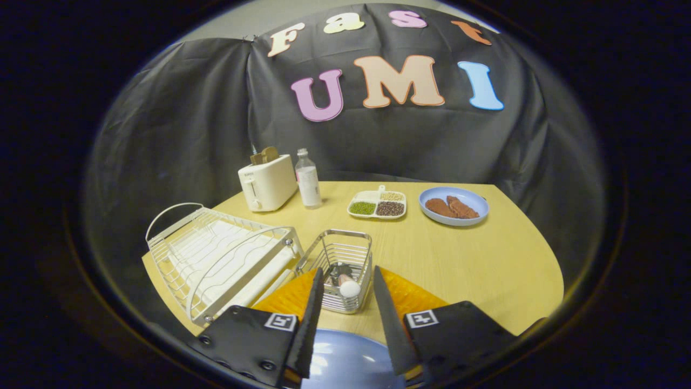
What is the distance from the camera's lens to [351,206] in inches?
19.26

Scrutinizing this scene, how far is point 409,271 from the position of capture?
26.5cm

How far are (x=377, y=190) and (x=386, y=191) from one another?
1.82 inches

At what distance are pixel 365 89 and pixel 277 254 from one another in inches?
30.73

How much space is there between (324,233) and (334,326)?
0.16 meters

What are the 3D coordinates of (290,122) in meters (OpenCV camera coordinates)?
(-0.309, -0.485, 0.817)

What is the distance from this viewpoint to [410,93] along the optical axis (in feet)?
1.87

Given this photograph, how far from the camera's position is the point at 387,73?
55.0 centimetres

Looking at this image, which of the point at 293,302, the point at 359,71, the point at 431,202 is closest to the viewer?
the point at 293,302

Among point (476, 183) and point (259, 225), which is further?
point (476, 183)

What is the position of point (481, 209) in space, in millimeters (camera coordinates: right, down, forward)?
(346, 22, 361)

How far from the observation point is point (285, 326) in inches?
2.21

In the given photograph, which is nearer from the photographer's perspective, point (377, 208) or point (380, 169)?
point (377, 208)

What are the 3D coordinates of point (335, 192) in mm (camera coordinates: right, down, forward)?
(-45, -40, 630)

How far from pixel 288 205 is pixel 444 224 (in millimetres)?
481

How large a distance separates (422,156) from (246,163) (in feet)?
3.23

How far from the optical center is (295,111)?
0.78m

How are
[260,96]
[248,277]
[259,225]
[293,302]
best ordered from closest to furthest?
[293,302] < [248,277] < [259,225] < [260,96]

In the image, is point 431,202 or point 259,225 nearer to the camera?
point 259,225

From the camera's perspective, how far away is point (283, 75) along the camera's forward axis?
68.2cm

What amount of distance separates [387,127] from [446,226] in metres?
0.54

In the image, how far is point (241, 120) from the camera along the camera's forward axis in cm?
82.8

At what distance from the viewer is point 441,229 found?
349 mm
